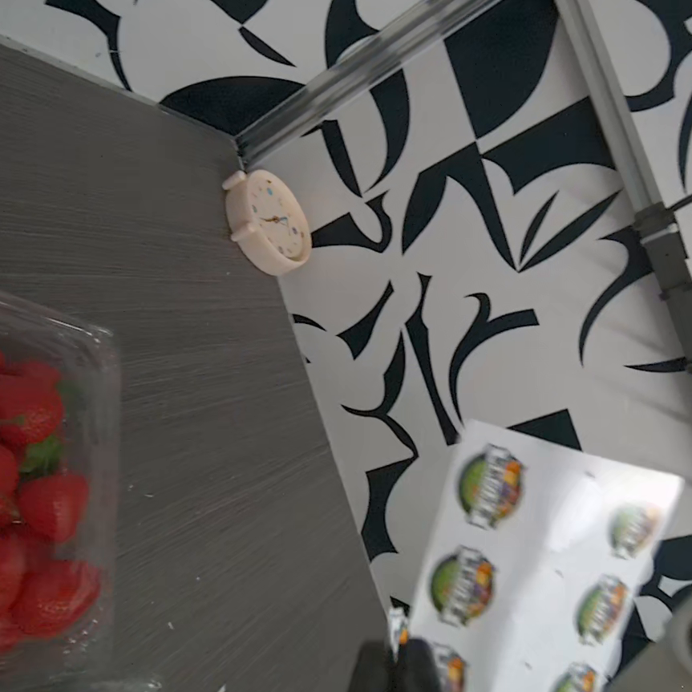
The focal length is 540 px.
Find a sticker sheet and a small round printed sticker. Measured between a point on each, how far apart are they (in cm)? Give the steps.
Sticker sheet: pixel (555, 518), depth ≈ 15.0 cm
Small round printed sticker: pixel (463, 575), depth ≈ 15.3 cm
Gap across the image ≈ 3.0 cm
Depth gap = 15.3 - 15.0 = 0.3 cm
Distance = sqrt(gap across the image^2 + depth gap^2) = sqrt(3.0^2 + 0.3^2) = 3.0 cm
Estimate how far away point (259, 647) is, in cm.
50.2
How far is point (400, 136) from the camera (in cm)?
71.0
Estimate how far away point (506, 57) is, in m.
0.65
